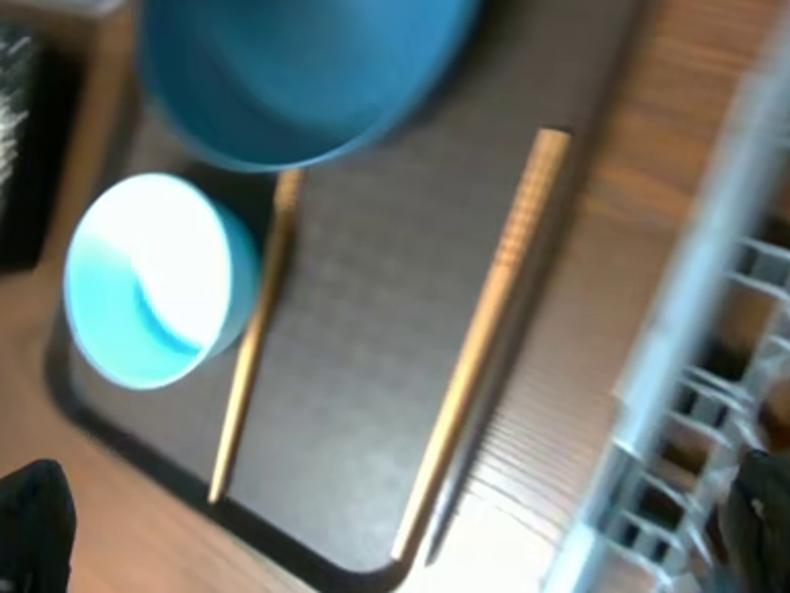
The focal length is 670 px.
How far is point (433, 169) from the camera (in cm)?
35.8
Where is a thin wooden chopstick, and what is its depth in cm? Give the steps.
Position in the image: (550, 140)
Edge pixels: (394, 559), (556, 133)
Size in the image = sqrt((556 - 394)^2 + (559 - 133)^2) = 456 px
Actual size ≈ 23.9 cm
Depth = focal length * actual size / size in the image = 670 * 23.9 / 456 = 35.1 cm
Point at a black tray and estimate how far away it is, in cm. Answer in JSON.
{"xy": [405, 204], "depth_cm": 36.4}
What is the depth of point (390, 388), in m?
0.36
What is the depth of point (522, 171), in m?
0.34
